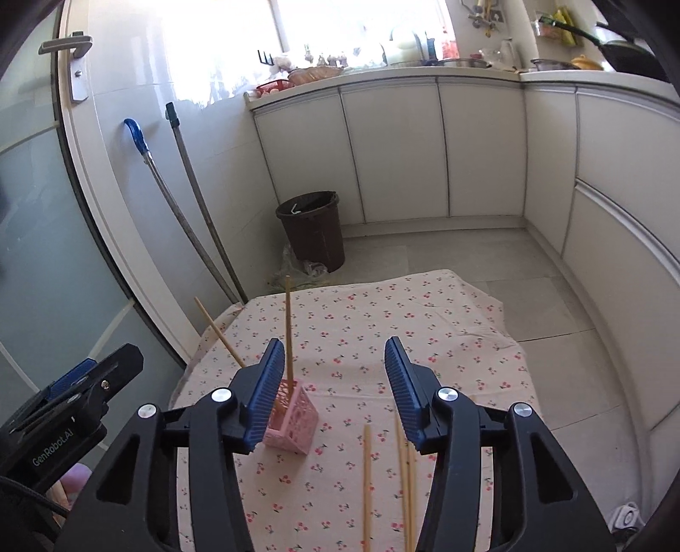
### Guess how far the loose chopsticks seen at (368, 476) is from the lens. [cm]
about 26 cm

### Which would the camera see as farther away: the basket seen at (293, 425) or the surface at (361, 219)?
the surface at (361, 219)

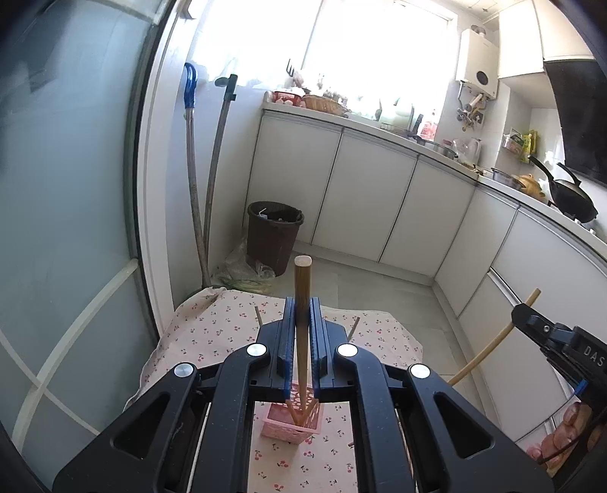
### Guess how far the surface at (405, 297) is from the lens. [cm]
about 122 cm

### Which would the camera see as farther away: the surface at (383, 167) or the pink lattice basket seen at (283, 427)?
the surface at (383, 167)

